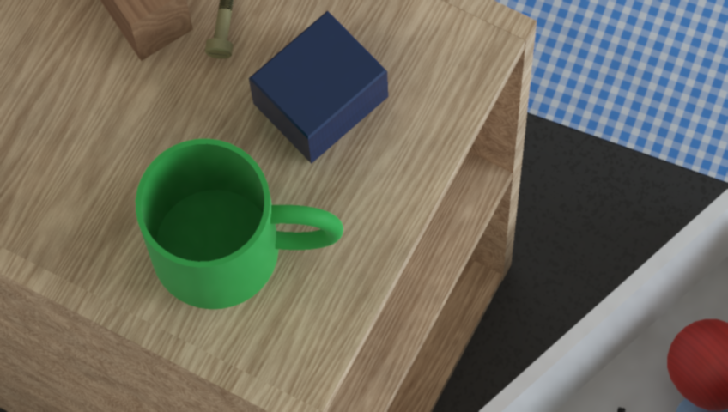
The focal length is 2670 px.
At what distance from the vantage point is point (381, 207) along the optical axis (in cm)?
145.6

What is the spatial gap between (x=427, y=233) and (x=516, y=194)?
10.4cm

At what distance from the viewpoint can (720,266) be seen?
1.938 meters

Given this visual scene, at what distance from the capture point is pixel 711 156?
8.838 ft

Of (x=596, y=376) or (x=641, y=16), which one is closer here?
(x=596, y=376)

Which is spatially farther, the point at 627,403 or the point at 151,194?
the point at 627,403

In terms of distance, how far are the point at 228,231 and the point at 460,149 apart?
13.5 centimetres

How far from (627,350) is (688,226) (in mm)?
175

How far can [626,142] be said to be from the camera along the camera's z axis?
2701 mm

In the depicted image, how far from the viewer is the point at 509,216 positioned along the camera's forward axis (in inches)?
70.79

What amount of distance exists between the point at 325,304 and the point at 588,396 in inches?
20.14

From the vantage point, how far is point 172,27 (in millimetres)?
1469

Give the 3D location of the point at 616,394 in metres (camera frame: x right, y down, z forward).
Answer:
(0.181, 0.135, 1.911)

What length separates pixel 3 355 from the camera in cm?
170.2

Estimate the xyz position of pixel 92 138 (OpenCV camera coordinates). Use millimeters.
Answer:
(-150, -37, 1472)

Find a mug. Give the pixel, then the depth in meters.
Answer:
[215,220], 1.452 meters

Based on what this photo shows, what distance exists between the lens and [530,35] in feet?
4.897

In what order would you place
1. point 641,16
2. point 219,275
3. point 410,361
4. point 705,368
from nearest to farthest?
point 219,275 < point 410,361 < point 705,368 < point 641,16
